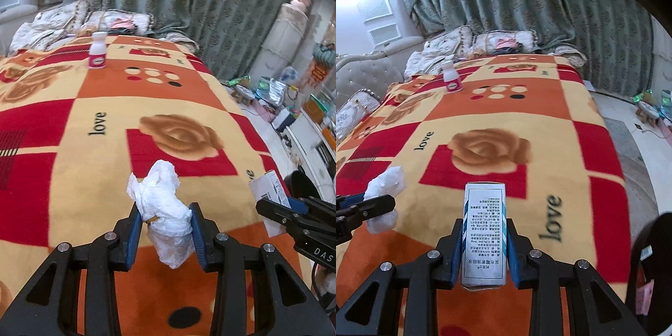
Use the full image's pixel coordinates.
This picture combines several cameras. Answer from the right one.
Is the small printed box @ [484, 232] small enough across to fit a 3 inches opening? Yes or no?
yes
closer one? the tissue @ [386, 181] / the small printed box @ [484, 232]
the small printed box
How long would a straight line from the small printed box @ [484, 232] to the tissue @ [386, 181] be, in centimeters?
12.4 centimeters
